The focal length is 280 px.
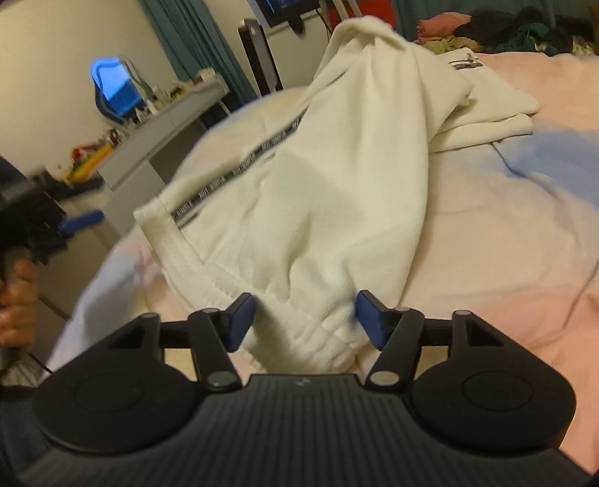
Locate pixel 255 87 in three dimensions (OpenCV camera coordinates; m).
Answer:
(-0.361, -1.084, 1.808)

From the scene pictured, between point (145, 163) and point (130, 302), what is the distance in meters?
1.147

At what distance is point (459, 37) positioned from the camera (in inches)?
32.68

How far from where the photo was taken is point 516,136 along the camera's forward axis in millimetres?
242

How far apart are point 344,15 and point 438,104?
2.962ft

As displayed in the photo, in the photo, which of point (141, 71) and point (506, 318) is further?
point (141, 71)

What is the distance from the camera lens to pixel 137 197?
116.5 centimetres

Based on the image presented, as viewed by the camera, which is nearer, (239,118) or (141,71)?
(239,118)

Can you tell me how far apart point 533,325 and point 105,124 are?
1985 millimetres

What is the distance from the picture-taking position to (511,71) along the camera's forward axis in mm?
323

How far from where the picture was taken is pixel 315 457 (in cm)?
3.7

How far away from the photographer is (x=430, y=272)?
0.181m

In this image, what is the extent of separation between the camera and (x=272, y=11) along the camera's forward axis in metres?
1.369

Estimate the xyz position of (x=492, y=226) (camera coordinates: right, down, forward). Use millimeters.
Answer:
(146, -7, 182)

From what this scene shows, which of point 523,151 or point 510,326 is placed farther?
point 523,151

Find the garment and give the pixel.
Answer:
(337,168)

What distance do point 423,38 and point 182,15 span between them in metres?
1.598

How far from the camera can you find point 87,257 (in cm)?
127.9
